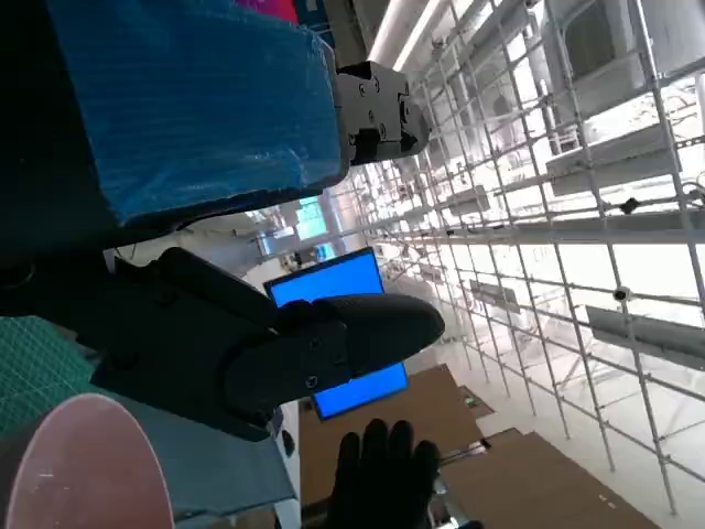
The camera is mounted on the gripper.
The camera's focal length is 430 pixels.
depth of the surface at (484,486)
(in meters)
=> About 3.172 meters.
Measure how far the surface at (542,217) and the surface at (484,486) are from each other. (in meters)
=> Somewhere around 2.258 meters.
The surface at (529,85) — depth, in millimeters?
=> It's roughly 3445 millimeters from the lens.
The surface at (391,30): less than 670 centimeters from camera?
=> yes
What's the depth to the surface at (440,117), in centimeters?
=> About 496.2 centimeters.
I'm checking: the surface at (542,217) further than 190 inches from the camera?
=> no
